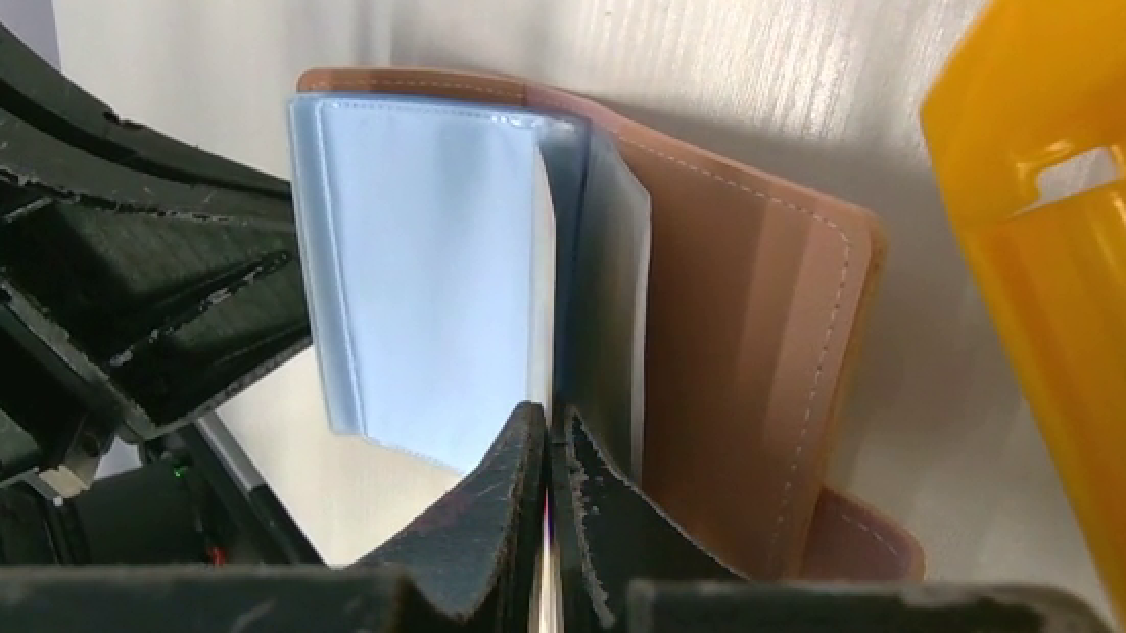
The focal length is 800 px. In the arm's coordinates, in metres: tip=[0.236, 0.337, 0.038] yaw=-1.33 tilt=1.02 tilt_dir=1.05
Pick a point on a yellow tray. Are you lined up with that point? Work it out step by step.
Yellow tray: at (1092, 346)
Spot straight below the gripper: (647, 387)
Error right in the picture ~ 0.087 m
Error up in the picture ~ 0.035 m
Picture right, in the arm's axes = (cos(yaw), sin(yaw)) = (cos(-1.33), sin(-1.33)) = (0.238, -0.971)
Picture up, in the arm's axes = (-sin(yaw), cos(yaw)) = (0.971, 0.238)
Move = error right * picture right + error up * picture up = 0.087 * (0.238, -0.971) + 0.035 * (0.971, 0.238) = (0.055, -0.076) m
New position = tip + move = (0.236, 0.337) + (0.055, -0.076) = (0.291, 0.261) m
Length of the move = sqrt(0.055**2 + (-0.076)**2) = 0.094 m
Lined up (within 0.02 m)? 0.094 >= 0.02, so no
